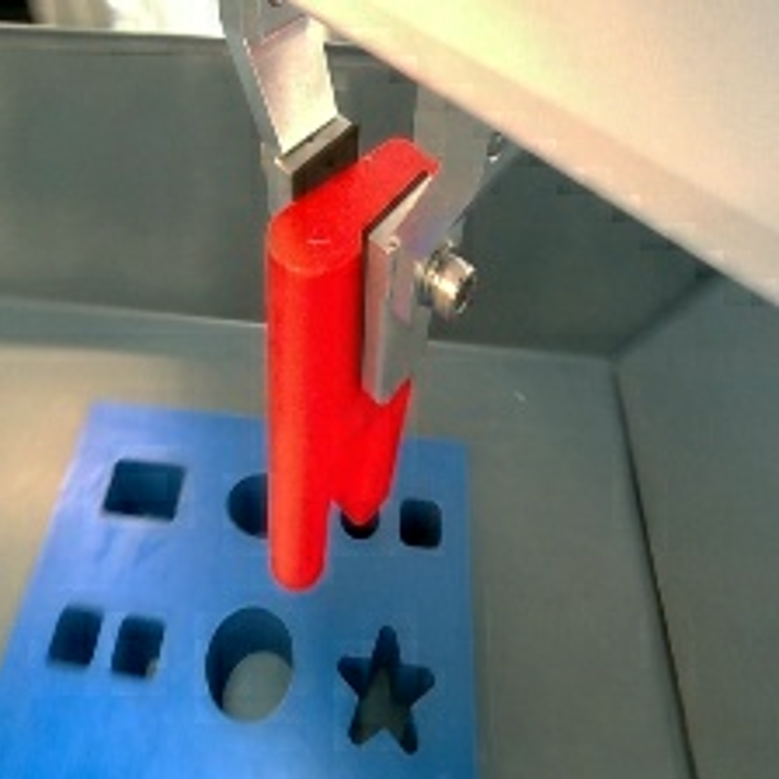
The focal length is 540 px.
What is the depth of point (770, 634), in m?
0.27
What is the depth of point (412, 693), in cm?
27.7
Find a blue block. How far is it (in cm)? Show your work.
Position in the image: (126, 742)
Opposite edges: (8, 646), (471, 646)
Apparent size = 471 − 8 = 463 px
Real size ≈ 22.9 cm
Depth = focal length × real size ÷ apparent size = 540 × 22.9 ÷ 463 = 26.7 cm
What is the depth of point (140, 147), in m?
0.37
